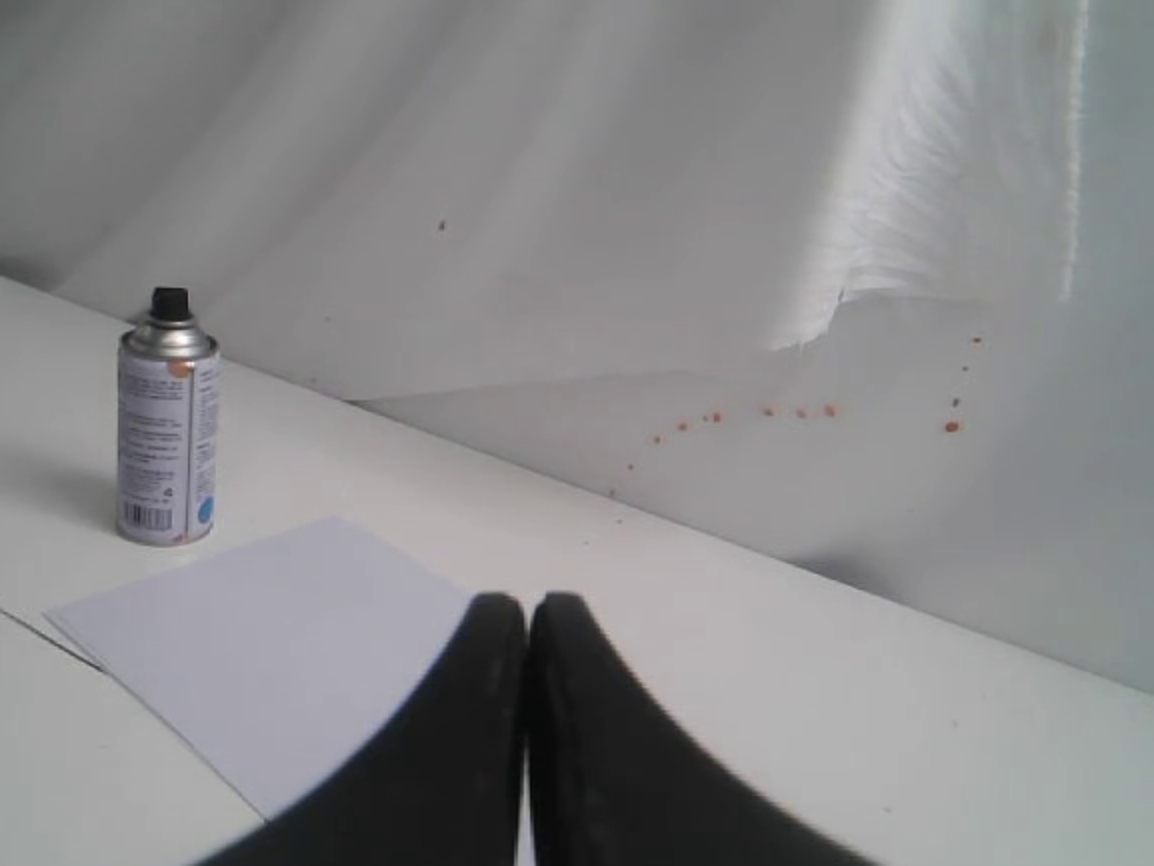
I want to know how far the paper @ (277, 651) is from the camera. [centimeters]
roughly 55.0 centimeters
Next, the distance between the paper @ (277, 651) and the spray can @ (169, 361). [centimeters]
roughly 18.0 centimeters
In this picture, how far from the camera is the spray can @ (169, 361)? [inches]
roughly 22.8 inches
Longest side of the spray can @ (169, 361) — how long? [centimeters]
roughly 16.3 centimeters
